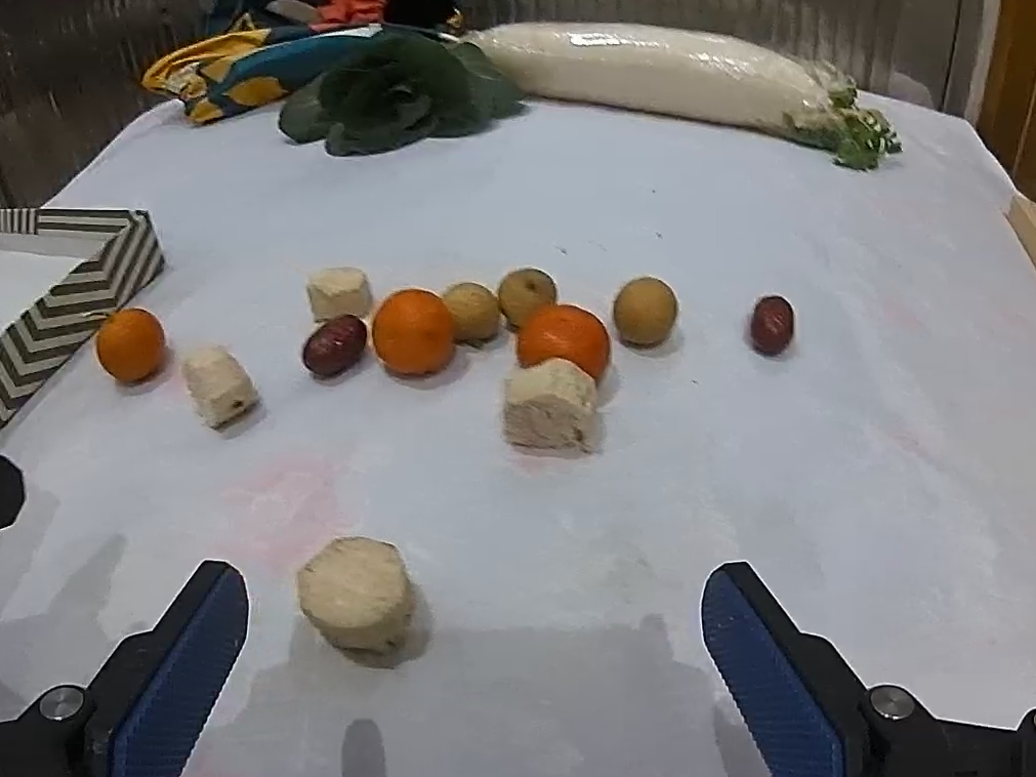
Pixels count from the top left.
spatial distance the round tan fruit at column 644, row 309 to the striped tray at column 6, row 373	28.3 cm
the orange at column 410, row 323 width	3.1 cm
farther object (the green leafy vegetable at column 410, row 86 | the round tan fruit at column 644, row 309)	the green leafy vegetable
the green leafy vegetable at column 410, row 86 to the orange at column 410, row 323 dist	27.9 cm
